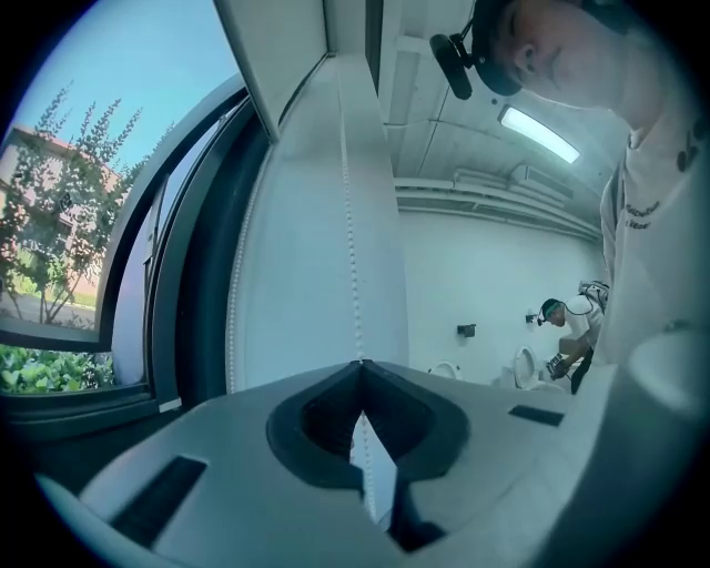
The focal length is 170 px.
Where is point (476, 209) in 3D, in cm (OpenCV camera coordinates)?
(152.4, -93.3, 176.8)

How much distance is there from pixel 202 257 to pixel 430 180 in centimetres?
188.6

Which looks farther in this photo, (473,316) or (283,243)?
(473,316)

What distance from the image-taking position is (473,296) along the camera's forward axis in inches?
65.86

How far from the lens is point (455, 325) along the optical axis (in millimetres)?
1617

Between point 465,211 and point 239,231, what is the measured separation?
2.351 meters

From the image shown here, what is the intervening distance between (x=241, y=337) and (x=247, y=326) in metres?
0.017

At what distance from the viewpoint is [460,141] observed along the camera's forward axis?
3.980ft

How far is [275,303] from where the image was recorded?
205mm

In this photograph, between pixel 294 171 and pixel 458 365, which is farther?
pixel 458 365

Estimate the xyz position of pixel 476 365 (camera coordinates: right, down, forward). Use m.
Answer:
(1.305, 0.911, 1.487)

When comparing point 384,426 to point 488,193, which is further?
point 488,193

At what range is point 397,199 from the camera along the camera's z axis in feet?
5.806

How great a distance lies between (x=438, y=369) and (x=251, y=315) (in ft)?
5.228

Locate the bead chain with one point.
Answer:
(350, 222)

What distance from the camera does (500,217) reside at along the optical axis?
175.8 centimetres

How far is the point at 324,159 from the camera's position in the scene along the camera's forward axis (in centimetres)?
24.1

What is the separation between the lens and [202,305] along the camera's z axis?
157 mm
